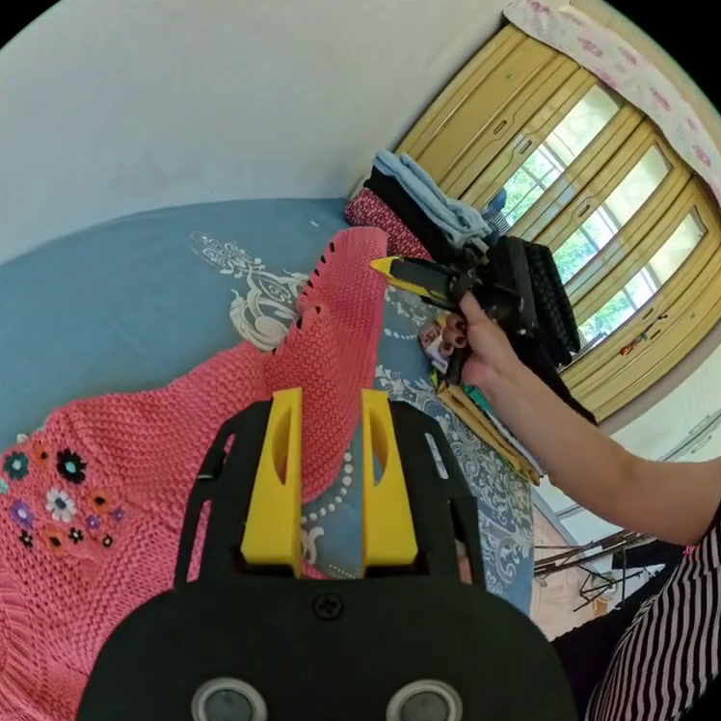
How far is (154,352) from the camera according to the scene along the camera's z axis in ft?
0.67

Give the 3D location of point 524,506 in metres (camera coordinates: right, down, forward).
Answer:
(0.328, 0.264, 0.421)

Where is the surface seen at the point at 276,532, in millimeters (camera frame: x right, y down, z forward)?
(-22, 45, 59)

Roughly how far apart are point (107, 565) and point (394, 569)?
155 millimetres

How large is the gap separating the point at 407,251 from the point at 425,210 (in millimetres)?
131

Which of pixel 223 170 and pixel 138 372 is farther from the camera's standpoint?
pixel 223 170

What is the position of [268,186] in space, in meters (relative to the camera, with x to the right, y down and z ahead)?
(-0.214, -0.447, 0.588)

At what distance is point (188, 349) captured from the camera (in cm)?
23.0

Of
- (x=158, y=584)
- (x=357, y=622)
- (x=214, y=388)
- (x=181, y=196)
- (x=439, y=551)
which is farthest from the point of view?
(x=181, y=196)

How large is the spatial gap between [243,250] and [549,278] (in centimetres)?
76.4

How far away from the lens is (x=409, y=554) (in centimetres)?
5.7

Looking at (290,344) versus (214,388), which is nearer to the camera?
(214,388)

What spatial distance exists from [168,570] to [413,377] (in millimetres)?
408

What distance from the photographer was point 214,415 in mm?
165

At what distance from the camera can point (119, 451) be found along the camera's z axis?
120mm

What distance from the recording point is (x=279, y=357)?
0.846 ft

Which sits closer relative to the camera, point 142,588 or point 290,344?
point 142,588

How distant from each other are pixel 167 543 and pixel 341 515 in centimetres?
15.5

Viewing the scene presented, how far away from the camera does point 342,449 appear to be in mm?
244

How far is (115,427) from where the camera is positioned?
0.412 feet

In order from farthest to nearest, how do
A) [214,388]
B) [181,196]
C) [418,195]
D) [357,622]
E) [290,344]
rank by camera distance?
[418,195], [181,196], [290,344], [214,388], [357,622]

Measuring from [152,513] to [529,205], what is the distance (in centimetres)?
147.6

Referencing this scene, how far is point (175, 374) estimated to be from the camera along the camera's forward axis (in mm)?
207
